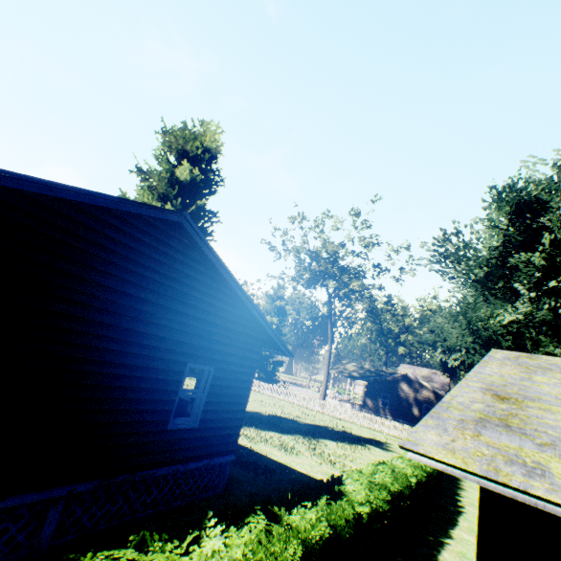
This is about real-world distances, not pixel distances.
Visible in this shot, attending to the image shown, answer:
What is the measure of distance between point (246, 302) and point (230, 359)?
184 cm

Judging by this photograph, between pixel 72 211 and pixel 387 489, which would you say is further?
pixel 387 489

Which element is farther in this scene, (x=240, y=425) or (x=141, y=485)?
(x=240, y=425)

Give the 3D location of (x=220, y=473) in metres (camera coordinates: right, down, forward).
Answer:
(-1.83, 5.87, 9.50)

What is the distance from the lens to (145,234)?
672cm

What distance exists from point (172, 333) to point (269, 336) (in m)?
3.93

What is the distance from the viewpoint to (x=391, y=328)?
62545mm

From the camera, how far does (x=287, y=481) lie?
11.9 meters

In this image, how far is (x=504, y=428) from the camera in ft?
12.8

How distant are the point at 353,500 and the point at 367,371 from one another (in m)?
40.5

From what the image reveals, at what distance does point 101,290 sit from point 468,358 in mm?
46555

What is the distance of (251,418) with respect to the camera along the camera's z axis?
2153 cm

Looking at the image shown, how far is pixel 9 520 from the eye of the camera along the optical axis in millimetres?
5170

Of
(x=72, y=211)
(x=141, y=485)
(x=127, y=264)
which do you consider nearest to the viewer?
(x=72, y=211)

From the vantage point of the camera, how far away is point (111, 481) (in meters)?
6.39

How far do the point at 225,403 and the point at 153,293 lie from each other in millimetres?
4293

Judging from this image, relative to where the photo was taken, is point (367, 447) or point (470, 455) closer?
point (470, 455)

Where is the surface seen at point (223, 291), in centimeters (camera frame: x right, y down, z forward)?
(-165, 31, 889)

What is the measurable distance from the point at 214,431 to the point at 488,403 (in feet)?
23.3

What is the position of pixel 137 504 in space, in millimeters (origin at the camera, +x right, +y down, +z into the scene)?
(-3264, 5084, 7148)

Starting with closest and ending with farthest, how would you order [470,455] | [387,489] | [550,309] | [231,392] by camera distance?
1. [470,455]
2. [387,489]
3. [231,392]
4. [550,309]

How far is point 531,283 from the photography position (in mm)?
14077

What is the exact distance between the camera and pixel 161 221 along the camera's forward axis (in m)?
7.01
